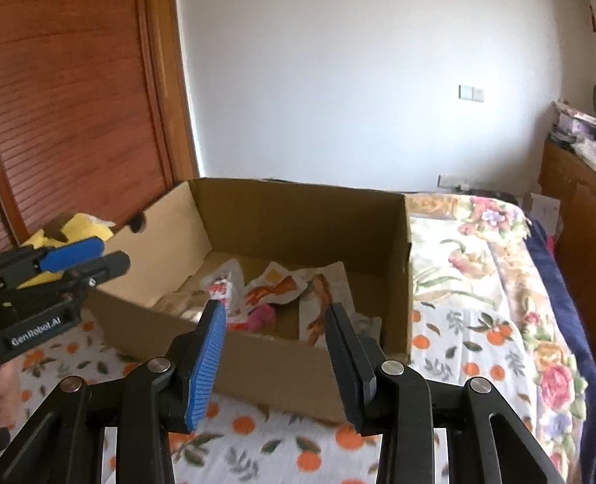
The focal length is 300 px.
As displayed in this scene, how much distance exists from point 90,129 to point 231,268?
81.3 centimetres

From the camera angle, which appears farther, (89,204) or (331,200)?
(89,204)

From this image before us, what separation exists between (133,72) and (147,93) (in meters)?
0.11

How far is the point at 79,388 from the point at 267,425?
0.734 feet

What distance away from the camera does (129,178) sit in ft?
3.19

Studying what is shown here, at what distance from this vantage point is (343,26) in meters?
1.48

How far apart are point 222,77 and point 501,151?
1969 millimetres

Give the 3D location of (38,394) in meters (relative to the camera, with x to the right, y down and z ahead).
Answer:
(-0.304, 0.189, 0.226)

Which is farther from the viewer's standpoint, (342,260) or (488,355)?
(342,260)

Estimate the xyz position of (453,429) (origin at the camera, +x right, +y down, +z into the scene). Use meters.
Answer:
(0.045, 0.053, 0.065)

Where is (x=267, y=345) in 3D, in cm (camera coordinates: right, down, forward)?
(-1.8, 6.6, 18.4)

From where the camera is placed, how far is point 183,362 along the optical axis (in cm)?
8.0

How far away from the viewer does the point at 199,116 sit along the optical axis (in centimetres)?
207.8

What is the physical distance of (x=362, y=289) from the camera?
1.255 ft

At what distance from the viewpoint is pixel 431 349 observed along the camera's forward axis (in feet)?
0.98

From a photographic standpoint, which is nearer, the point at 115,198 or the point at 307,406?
the point at 307,406

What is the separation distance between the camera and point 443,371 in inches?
10.78

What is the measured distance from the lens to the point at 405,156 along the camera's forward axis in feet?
6.02

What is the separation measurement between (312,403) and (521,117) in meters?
2.07

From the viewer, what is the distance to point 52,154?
633mm

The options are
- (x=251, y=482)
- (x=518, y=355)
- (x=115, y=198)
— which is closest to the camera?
(x=251, y=482)

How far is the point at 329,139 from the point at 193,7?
1.40 metres

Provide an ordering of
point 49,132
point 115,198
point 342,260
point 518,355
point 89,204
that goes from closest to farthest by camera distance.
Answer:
point 518,355 < point 342,260 < point 49,132 < point 89,204 < point 115,198
